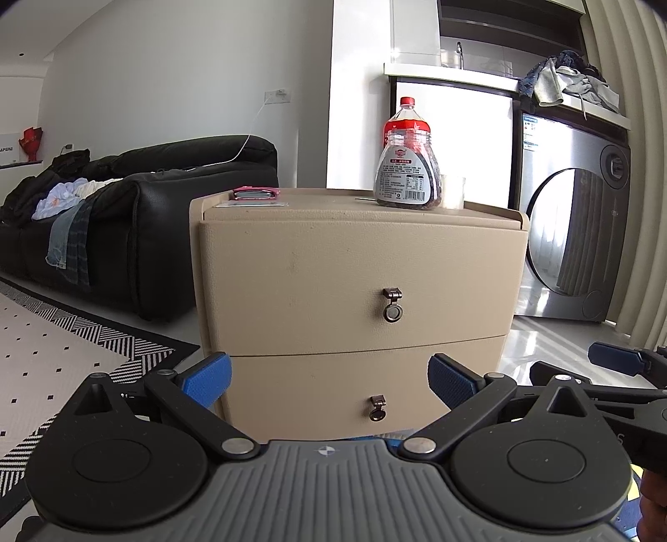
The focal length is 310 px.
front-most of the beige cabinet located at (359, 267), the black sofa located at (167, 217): beige cabinet
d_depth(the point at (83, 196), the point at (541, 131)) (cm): 34
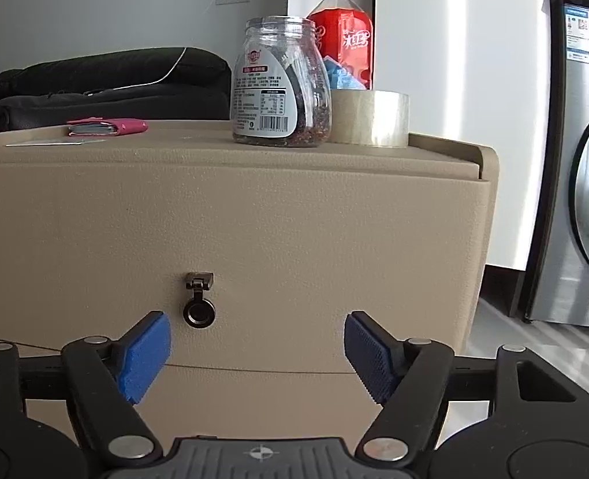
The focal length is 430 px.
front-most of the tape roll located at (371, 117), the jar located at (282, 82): jar
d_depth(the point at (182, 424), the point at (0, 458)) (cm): 29
